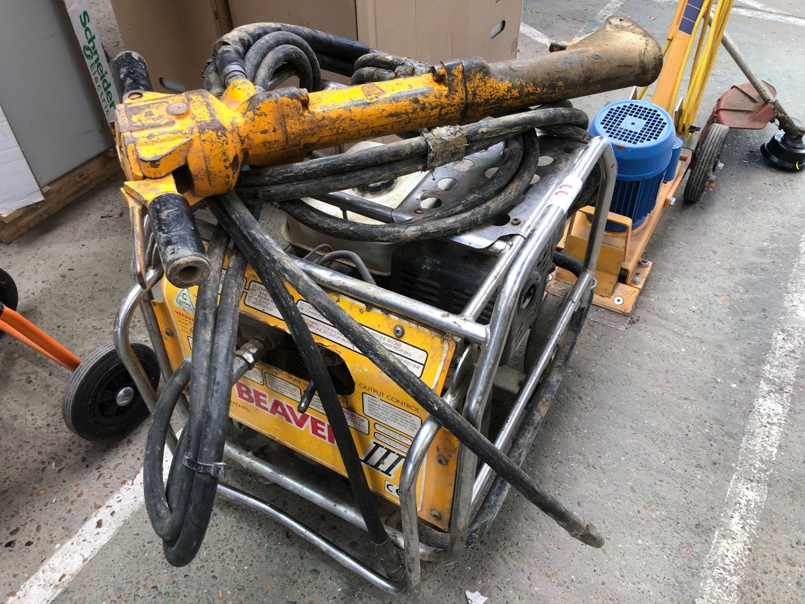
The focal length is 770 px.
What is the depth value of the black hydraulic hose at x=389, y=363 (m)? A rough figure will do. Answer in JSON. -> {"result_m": 0.9}
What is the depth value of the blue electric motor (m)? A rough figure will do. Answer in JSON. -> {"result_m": 1.6}
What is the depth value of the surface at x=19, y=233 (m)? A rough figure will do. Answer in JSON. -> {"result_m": 2.0}
